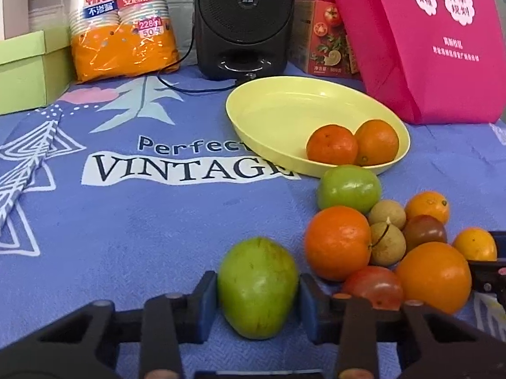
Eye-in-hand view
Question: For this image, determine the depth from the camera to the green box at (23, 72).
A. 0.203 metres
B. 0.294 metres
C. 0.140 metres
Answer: B

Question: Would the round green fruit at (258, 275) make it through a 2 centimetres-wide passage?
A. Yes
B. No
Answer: B

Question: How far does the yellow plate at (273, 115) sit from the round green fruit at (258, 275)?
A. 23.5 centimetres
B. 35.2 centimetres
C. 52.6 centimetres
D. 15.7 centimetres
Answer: A

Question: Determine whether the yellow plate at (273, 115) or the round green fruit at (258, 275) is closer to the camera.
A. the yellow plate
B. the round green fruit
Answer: B

